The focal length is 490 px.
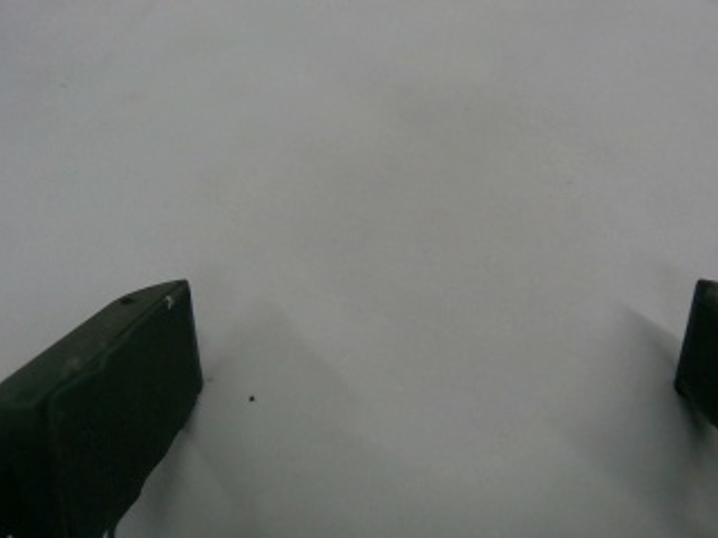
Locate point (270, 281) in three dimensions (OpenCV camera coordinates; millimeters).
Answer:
(-19, 3, 106)

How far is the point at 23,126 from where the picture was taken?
130 mm

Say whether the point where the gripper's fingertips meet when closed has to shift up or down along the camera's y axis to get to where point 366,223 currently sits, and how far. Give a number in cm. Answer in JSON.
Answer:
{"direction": "up", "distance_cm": 1.9}

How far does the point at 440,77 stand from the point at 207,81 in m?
0.062

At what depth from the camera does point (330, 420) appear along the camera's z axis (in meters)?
0.093

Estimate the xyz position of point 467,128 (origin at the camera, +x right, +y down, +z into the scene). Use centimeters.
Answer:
(2.7, -3.5, 12.0)

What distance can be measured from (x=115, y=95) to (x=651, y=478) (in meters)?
0.152

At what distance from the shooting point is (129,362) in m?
0.070

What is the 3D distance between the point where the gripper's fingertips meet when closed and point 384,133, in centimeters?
4.5

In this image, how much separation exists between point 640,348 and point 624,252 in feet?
0.072

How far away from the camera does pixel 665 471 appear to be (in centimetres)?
8.4

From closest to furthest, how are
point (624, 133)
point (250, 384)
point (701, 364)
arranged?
point (701, 364) < point (250, 384) < point (624, 133)

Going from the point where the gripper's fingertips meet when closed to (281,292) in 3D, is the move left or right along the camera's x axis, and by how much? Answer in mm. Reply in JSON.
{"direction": "left", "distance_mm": 33}

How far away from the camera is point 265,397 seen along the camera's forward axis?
95 millimetres

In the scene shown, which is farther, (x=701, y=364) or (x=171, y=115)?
(x=171, y=115)

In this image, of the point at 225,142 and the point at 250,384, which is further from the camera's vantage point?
the point at 225,142

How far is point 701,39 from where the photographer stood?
0.129 metres

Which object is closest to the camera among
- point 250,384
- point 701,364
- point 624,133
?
point 701,364

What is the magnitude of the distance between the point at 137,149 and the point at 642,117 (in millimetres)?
127

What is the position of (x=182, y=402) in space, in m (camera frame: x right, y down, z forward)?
(-0.030, 0.023, 0.085)

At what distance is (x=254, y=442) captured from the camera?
0.301 ft

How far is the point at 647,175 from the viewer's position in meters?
0.111

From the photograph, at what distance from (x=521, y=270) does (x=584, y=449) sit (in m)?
0.037

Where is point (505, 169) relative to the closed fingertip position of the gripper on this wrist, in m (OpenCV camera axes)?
(0.018, -0.032, 0.003)

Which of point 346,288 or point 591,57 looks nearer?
point 346,288

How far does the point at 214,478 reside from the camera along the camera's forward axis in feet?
0.295

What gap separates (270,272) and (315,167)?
29mm
